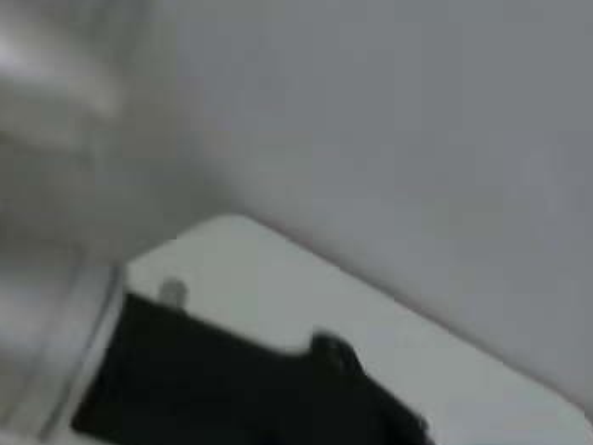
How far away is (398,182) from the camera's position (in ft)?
1.968

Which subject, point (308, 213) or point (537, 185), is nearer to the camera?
point (537, 185)

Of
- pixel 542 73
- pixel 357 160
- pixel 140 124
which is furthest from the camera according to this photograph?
pixel 140 124

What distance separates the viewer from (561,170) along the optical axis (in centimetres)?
48.6

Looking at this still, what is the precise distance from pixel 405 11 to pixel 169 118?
31.5cm

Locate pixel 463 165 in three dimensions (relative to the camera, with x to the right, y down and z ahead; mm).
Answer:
(89, -31, 544)

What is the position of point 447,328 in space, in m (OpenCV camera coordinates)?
(0.094, 0.066, 0.634)

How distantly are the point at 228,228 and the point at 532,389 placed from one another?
0.307 metres

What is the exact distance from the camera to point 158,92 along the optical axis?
0.783 m

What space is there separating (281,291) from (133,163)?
0.242 meters

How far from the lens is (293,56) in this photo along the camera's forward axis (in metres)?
0.621

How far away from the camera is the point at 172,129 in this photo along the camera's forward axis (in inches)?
31.46

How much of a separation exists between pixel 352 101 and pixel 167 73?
20.8cm

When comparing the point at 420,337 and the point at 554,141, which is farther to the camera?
the point at 420,337

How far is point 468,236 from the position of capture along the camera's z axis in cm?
57.2

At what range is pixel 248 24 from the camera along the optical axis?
63.9 centimetres

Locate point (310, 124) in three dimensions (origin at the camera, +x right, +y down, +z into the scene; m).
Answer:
(0.008, -0.061, 0.644)

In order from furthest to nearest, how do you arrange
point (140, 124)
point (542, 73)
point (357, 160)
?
point (140, 124)
point (357, 160)
point (542, 73)

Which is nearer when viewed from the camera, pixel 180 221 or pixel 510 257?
pixel 510 257

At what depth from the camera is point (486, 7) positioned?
470mm

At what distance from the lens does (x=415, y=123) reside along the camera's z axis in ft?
1.838

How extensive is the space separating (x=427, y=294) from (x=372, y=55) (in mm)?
162

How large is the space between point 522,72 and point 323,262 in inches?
10.97
